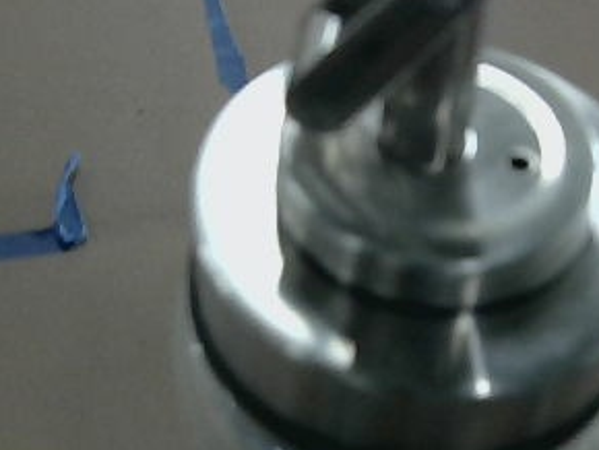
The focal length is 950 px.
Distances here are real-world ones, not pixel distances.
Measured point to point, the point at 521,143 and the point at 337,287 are 1.2 inches apart.
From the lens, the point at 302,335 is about 4.6 inches away.
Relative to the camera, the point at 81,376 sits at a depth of 10.9 inches.
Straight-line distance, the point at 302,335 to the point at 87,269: 7.5 inches.
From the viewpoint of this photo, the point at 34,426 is 10.5 inches away.
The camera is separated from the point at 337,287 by 4.7 inches.
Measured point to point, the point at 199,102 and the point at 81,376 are 4.4 inches apart.
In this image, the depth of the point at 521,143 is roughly 4.8 inches.
